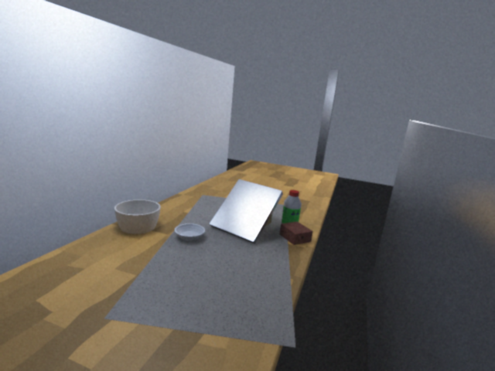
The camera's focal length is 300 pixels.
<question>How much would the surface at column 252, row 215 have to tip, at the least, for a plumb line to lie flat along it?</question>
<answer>about 49 degrees</answer>
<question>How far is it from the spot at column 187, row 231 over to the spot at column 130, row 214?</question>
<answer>about 158 millimetres</answer>
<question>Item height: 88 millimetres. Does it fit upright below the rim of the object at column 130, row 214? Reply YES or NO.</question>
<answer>NO</answer>
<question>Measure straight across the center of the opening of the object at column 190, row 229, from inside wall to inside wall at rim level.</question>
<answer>about 74 millimetres</answer>
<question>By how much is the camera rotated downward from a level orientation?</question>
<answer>about 16 degrees</answer>
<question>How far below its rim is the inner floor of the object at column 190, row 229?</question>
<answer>about 17 millimetres</answer>
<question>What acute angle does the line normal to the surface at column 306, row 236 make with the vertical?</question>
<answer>about 90 degrees</answer>
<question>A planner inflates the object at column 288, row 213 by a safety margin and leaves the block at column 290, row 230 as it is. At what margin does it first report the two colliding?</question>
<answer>about 9 millimetres</answer>
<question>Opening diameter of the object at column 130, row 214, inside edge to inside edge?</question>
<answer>about 113 millimetres</answer>
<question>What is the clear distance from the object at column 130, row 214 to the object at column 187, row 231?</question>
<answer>about 61 millimetres</answer>
